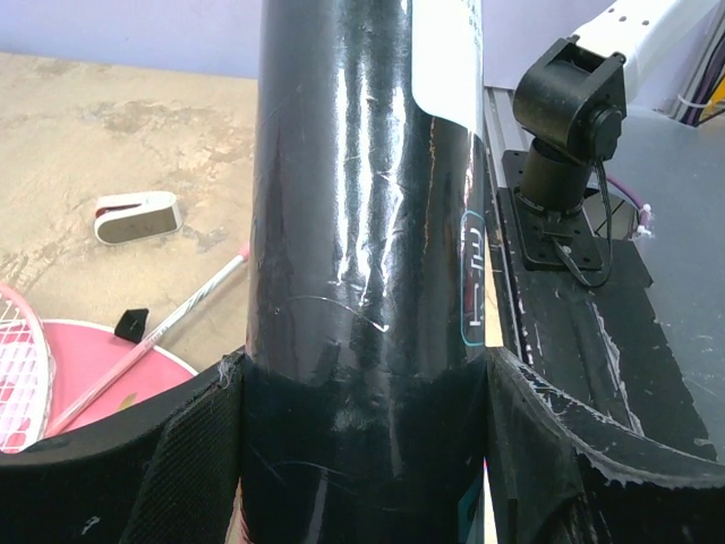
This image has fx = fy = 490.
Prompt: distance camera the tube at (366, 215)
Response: ~10.6 centimeters

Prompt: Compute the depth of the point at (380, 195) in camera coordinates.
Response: ~10.7 centimeters

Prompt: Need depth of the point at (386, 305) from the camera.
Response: ~10.4 centimeters

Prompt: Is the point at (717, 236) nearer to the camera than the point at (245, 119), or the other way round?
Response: the point at (717, 236)

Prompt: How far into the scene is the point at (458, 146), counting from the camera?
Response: ~11.5 centimeters

